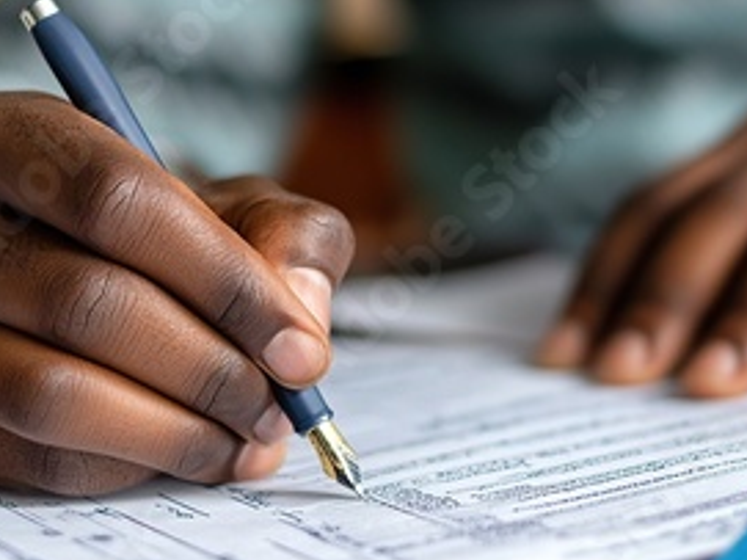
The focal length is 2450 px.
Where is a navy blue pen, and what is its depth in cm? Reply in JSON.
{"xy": [128, 125], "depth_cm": 54.4}
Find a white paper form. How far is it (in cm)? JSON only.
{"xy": [486, 478], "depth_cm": 53.3}
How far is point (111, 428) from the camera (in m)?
0.519
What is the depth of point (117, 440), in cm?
52.0
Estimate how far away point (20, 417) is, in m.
0.520
